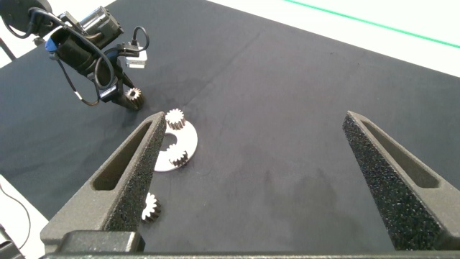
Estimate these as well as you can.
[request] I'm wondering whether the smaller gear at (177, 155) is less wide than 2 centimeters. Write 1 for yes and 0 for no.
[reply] 0
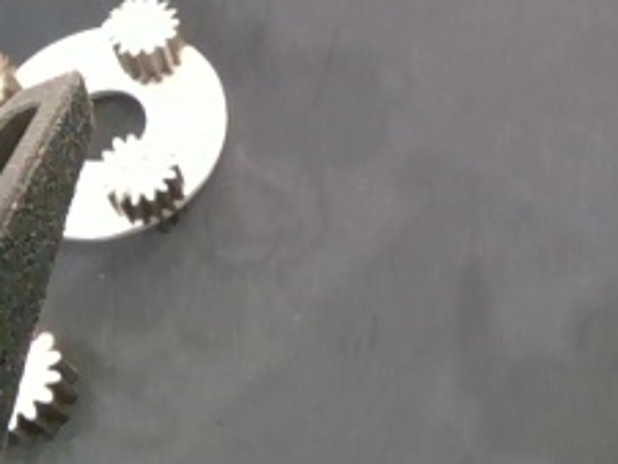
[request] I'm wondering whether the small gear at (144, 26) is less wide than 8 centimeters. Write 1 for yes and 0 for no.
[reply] 1
